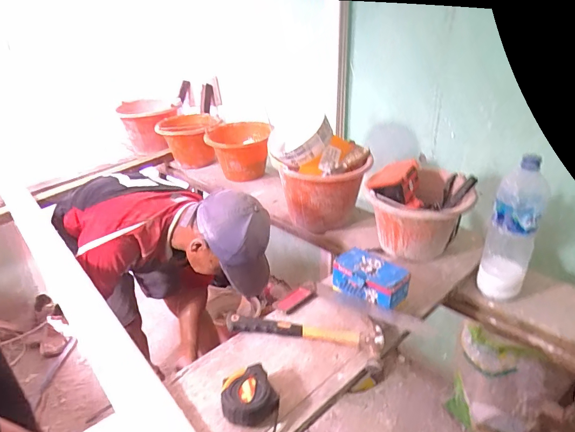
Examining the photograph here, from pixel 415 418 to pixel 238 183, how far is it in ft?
3.57

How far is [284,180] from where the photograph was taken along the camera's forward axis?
1.02 m

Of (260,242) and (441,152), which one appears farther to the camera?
(441,152)

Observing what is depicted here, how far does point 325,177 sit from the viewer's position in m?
1.01

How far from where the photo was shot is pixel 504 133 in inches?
44.96

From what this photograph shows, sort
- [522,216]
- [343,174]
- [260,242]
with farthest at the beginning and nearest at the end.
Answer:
[343,174] > [260,242] > [522,216]

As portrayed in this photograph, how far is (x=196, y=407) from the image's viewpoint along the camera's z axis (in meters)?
0.60

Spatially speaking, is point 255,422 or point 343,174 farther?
point 343,174

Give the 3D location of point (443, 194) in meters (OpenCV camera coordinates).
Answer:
(0.385, -0.054, 0.965)

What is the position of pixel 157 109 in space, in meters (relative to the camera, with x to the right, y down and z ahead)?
(-0.565, -0.462, 1.691)

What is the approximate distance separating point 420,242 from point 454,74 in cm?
60.4

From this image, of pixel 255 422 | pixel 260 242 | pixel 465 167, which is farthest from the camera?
pixel 465 167

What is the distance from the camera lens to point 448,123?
1.21 m

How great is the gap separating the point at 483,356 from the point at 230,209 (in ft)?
3.50

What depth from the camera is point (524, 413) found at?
50.44 inches

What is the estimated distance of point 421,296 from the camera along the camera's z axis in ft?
2.68

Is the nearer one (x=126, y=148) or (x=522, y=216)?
(x=522, y=216)

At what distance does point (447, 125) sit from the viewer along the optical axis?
121.8cm

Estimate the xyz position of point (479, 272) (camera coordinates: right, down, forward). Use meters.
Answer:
(0.430, 0.127, 0.875)

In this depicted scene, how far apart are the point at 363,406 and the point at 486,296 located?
34.17 inches

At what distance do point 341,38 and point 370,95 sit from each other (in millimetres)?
222

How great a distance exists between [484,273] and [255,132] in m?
0.96

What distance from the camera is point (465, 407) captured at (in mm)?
1433
